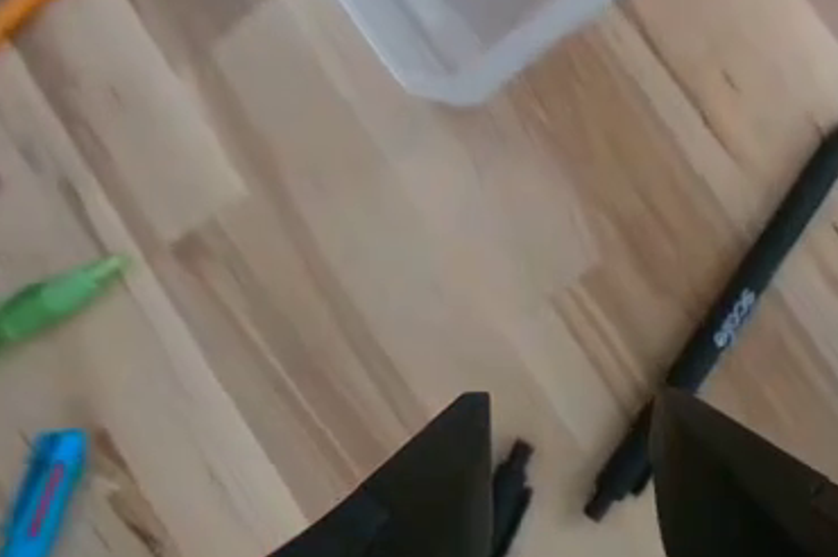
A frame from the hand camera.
(1) Do you need to move left to be aligned with the blue pen seen at (60, 453)?
a. No
b. Yes
Solution: b. Yes
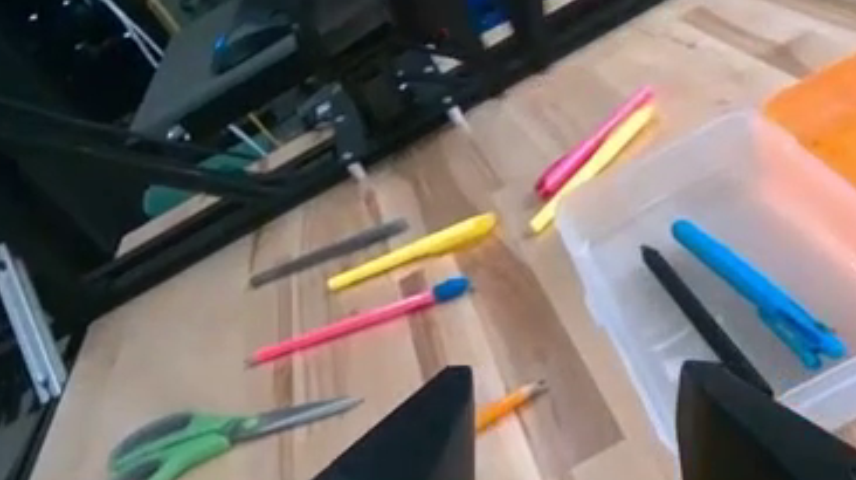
(2) Do you need to move left to be aligned with the blue pen seen at (810, 340)?
a. Yes
b. No
Solution: b. No
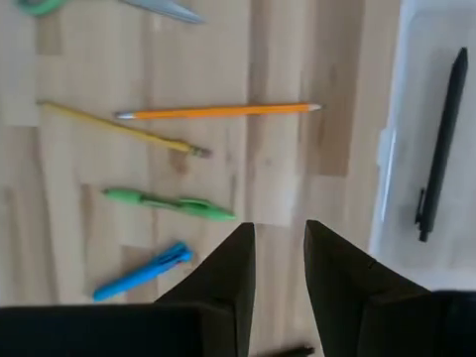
(3) Do you need to move left to be aligned with the green pen seen at (191, 206)?
a. Yes
b. No
Solution: a. Yes
